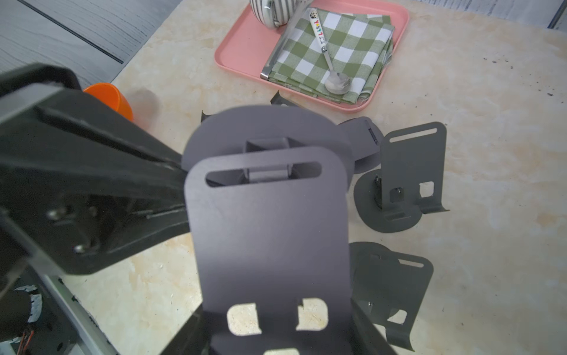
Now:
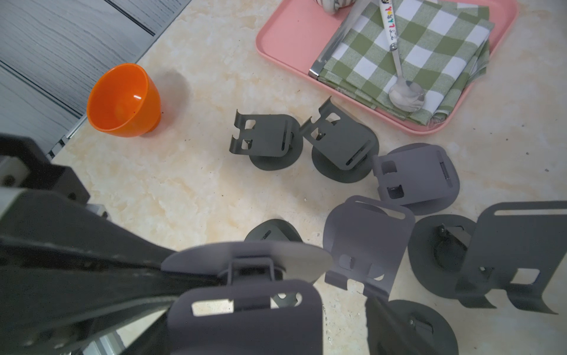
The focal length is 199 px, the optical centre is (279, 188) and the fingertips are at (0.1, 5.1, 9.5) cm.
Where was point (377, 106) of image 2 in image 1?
[317, 94]
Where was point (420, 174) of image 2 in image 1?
[355, 139]
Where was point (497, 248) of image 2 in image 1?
[400, 170]
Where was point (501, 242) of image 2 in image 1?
[401, 164]
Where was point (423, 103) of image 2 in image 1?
[350, 87]
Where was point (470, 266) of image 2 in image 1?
[387, 189]
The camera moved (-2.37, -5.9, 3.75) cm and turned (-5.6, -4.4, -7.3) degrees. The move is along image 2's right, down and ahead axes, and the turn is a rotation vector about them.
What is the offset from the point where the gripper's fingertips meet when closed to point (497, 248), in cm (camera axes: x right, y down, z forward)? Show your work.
Same point in image 1: (400, 170)
Lens distortion: small, but non-square pixels can throw off triangulation
Depth: about 14.2 cm
Right of the camera: about 15.6 cm
Down from the camera: about 4.0 cm
From the fingertips = (right, down, depth) - fingertips = (15.6, 4.0, 14.2) - (0.1, 5.1, 9.5) = (15.5, -1.1, 4.7) cm
Is that point where the fingertips would close? no
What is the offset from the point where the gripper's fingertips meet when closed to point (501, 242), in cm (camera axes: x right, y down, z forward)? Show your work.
Same point in image 1: (401, 164)
Lens distortion: small, but non-square pixels can throw off triangulation
Depth: about 13.9 cm
Right of the camera: about 15.6 cm
Down from the camera: about 3.5 cm
From the fingertips = (right, down, depth) - fingertips = (15.6, 3.5, 13.9) - (0.1, 5.1, 9.5) = (15.5, -1.6, 4.4) cm
Is that point where the fingertips would close? no
